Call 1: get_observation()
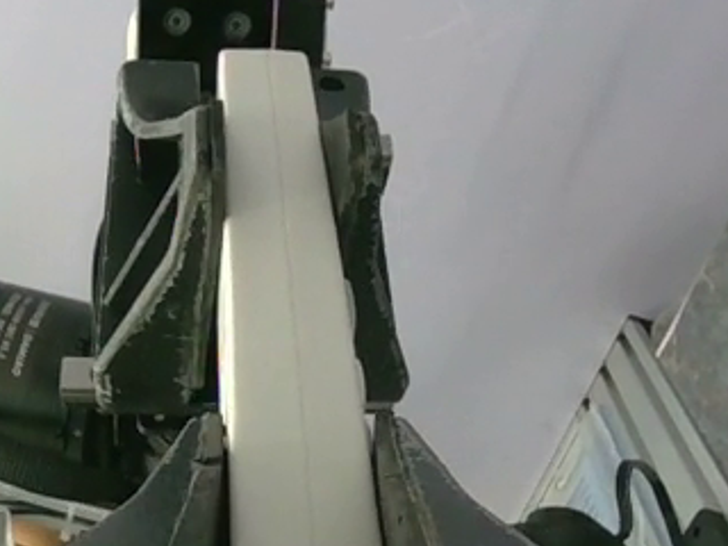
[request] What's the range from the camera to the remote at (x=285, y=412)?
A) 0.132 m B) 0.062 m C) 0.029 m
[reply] A) 0.132 m
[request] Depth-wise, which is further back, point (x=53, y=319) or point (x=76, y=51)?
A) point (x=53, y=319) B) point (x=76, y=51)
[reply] B) point (x=76, y=51)
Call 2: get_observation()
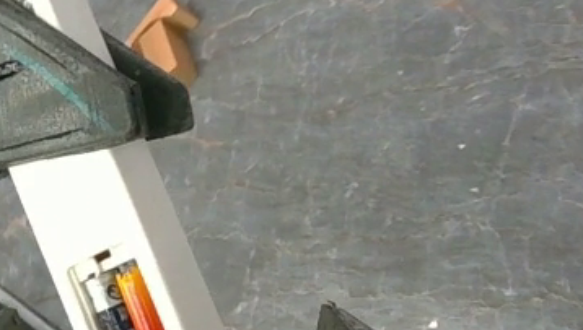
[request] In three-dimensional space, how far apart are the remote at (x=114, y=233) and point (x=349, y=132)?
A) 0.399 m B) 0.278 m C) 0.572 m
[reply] B) 0.278 m
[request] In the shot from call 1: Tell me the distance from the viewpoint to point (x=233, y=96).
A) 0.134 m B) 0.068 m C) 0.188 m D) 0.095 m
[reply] C) 0.188 m
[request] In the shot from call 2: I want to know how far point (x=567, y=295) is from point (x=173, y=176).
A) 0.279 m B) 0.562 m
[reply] A) 0.279 m
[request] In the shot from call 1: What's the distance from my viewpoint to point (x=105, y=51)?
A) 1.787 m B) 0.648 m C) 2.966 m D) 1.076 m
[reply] B) 0.648 m
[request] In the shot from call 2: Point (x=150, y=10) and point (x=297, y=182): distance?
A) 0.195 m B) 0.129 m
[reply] A) 0.195 m
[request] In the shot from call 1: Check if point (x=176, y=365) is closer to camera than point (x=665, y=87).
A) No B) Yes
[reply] B) Yes
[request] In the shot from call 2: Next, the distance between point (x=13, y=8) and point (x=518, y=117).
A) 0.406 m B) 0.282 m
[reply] B) 0.282 m
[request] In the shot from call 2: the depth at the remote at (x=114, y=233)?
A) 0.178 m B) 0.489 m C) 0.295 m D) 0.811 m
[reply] A) 0.178 m
